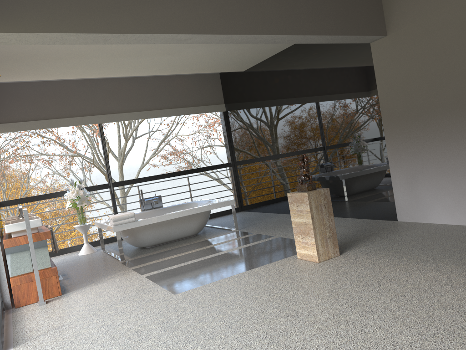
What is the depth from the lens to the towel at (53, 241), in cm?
524.2
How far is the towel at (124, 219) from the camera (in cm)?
572.7
